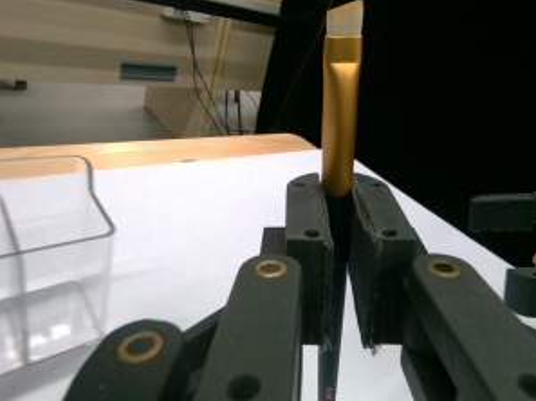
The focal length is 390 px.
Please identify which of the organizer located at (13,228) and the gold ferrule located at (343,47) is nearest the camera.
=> The gold ferrule
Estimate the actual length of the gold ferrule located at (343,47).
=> 3.8cm
